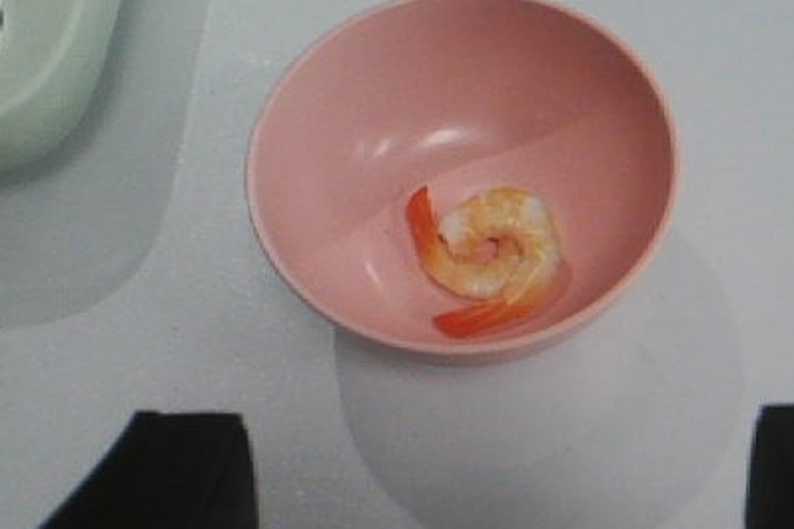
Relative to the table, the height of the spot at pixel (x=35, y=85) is 2.3 in.
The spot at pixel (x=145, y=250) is 0.0 in above the table.
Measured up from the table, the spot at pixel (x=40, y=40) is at 2.3 in.
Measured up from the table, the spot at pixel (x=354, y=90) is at 1.7 in.
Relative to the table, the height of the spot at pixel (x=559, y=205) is 0.6 in.
